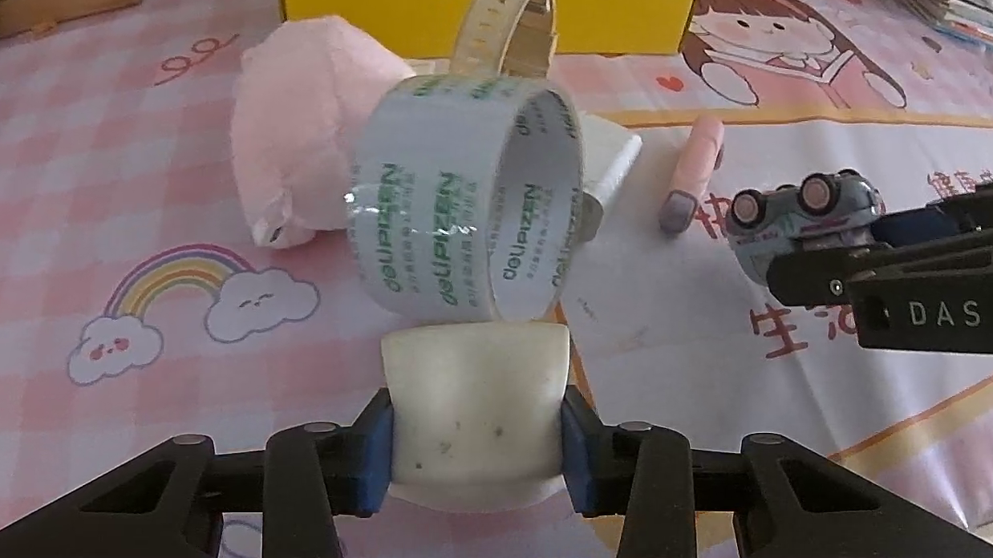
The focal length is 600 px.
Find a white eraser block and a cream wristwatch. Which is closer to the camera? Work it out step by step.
White eraser block: pixel (477, 409), depth ≈ 13.5 cm
Cream wristwatch: pixel (509, 24), depth ≈ 21.8 cm
Depths: 13.5 < 21.8
Answer: white eraser block
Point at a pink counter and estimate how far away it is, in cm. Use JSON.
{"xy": [40, 200], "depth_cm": 23.9}
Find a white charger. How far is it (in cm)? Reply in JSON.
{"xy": [609, 160], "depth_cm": 24.1}
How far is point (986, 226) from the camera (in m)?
0.156
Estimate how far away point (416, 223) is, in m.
0.159
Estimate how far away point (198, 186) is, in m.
0.252
